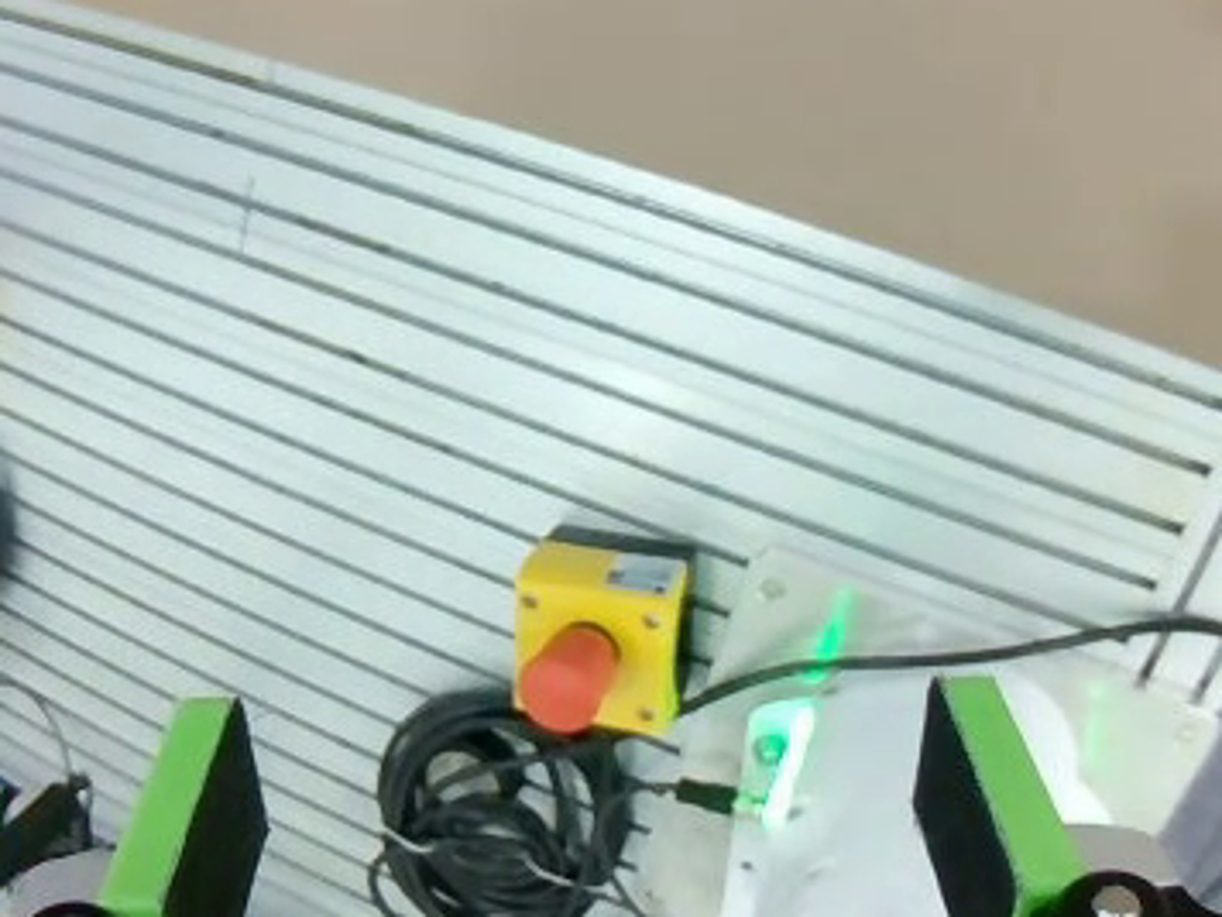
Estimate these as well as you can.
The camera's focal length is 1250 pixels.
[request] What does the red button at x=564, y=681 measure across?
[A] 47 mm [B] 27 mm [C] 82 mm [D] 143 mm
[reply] A
